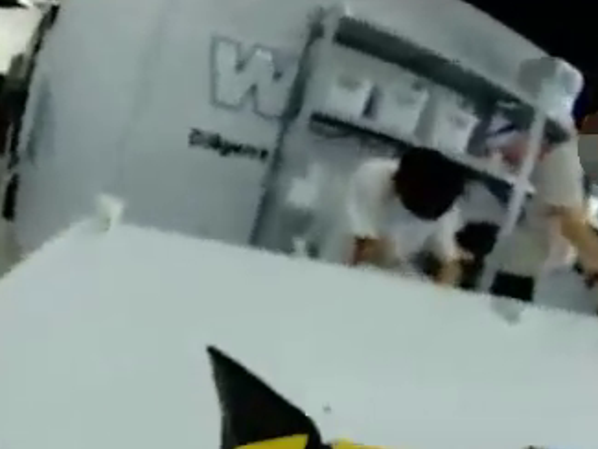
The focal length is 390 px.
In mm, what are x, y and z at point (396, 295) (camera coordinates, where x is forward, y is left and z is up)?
(908, -234, -167)

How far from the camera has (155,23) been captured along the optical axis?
80.24 inches

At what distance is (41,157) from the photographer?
79.75 inches

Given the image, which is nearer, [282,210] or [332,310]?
[332,310]

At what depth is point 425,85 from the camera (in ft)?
8.79

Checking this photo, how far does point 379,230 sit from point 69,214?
1927 millimetres

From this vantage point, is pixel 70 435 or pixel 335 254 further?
pixel 335 254

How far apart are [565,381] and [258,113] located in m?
2.33

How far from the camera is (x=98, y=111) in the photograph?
2.07 meters

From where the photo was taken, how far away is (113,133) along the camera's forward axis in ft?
7.02

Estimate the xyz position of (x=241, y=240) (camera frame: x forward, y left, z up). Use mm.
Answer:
(2680, 393, -104)

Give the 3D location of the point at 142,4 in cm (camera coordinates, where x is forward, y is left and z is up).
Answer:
(197.4, 94.6, 135.6)

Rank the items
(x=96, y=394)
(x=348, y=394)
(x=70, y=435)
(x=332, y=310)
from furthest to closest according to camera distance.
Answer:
(x=332, y=310)
(x=348, y=394)
(x=96, y=394)
(x=70, y=435)

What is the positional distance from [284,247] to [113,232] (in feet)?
4.83

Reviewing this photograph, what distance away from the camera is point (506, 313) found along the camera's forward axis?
97.4 cm

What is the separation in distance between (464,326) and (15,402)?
855 mm

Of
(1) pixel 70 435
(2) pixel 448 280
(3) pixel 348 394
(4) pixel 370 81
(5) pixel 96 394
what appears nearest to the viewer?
(1) pixel 70 435

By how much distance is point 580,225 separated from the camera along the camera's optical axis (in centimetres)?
112.4

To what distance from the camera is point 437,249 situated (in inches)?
54.91

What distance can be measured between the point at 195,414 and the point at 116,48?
7.561 ft

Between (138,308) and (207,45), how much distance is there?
2.27 m

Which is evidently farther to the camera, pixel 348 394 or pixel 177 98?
pixel 177 98

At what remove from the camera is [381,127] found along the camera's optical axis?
2045 millimetres
